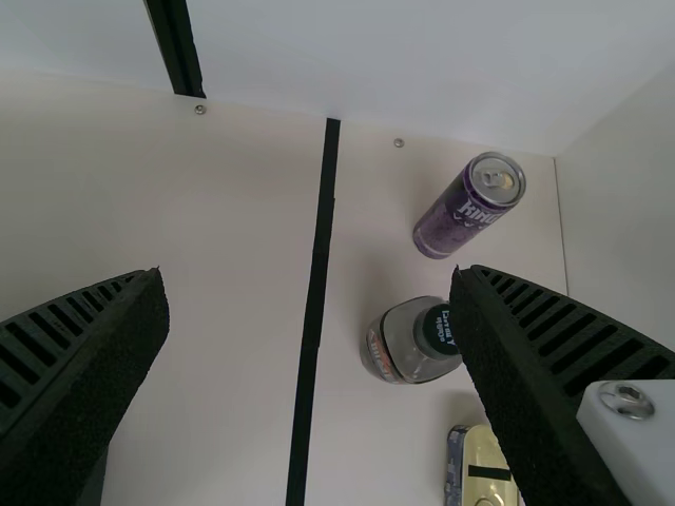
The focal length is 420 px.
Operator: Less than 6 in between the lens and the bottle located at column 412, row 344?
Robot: no
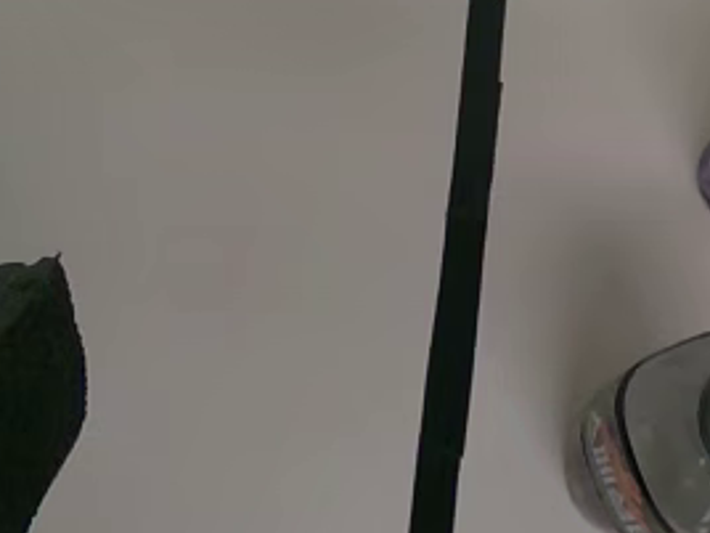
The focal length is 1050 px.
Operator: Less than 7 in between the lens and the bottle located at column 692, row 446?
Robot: no
